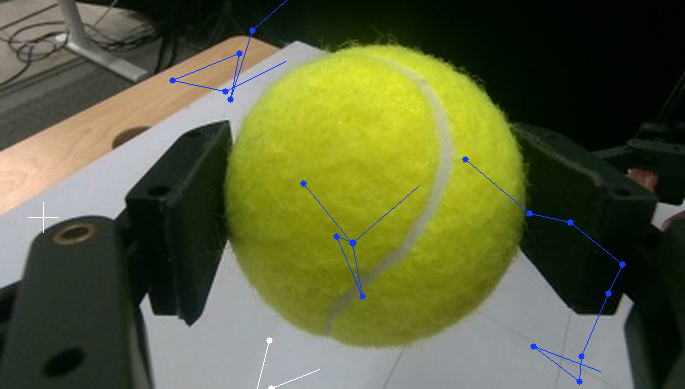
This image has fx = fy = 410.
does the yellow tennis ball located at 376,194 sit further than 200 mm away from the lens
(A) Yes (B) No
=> B
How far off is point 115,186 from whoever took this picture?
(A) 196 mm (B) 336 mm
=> B
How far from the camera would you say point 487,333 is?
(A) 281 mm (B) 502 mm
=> A
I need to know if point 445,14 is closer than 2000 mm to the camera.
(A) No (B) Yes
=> B
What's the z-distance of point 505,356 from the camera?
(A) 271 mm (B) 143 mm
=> A
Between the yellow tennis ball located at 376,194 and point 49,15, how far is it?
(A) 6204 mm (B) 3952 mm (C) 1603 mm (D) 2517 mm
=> D
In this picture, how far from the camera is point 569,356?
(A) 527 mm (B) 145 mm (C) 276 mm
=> C
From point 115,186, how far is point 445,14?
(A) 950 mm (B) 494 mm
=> A
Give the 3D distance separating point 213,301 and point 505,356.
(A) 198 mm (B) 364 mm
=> A
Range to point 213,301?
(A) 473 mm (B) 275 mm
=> B
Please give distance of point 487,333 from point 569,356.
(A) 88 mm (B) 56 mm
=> B
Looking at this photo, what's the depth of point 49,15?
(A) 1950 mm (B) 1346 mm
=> A
